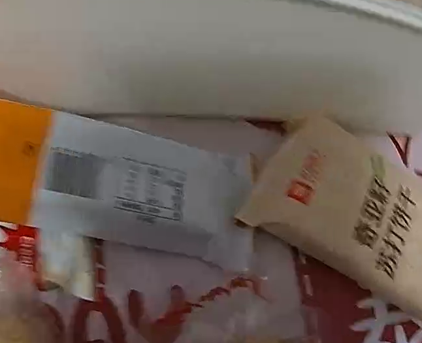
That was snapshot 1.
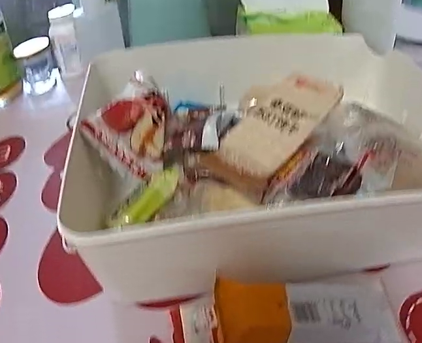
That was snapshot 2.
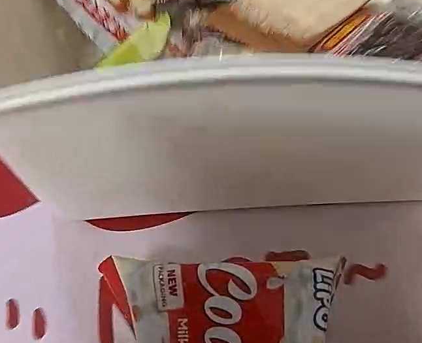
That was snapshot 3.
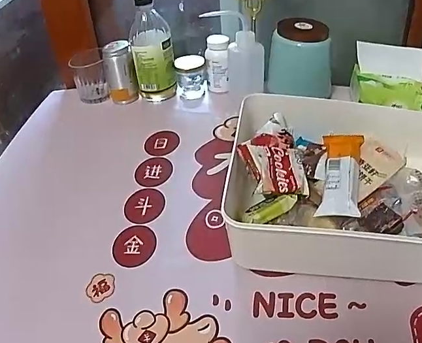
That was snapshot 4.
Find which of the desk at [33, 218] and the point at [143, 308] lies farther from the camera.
the desk at [33, 218]
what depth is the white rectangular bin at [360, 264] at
397 millimetres
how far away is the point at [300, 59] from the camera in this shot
626 millimetres
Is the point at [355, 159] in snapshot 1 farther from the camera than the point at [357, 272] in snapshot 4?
no
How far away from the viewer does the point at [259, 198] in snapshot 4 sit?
494 millimetres
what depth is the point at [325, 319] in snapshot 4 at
388 millimetres
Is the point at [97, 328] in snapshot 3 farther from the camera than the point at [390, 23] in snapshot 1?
yes
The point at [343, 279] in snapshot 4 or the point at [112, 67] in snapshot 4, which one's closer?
the point at [343, 279] in snapshot 4
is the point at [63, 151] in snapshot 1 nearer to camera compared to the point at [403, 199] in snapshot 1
yes
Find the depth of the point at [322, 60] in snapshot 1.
138 millimetres
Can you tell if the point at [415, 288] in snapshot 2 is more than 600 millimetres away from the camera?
no
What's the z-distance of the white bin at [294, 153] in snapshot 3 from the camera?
140 millimetres
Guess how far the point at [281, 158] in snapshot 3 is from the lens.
143 millimetres
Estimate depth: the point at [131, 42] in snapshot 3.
182 millimetres
